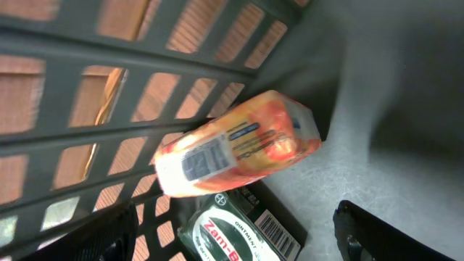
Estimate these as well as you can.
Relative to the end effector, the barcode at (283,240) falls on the right.
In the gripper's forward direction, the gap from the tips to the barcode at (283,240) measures 2.5 cm.
